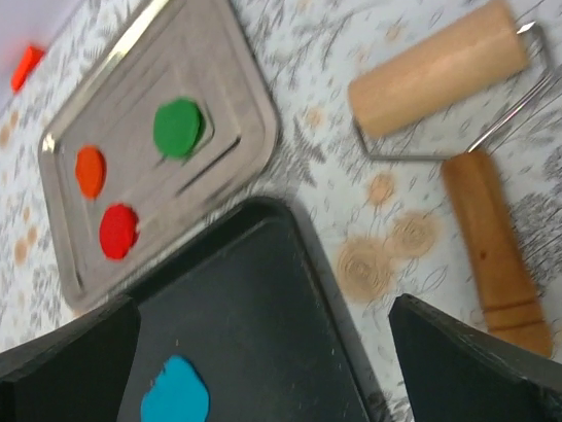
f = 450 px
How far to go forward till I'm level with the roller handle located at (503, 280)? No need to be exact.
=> About 2 in
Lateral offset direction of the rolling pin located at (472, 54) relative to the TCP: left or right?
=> Right
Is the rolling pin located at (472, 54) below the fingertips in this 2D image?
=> No
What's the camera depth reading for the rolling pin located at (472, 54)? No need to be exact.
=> About 10 in
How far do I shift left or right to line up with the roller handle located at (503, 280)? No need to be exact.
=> 5 in right
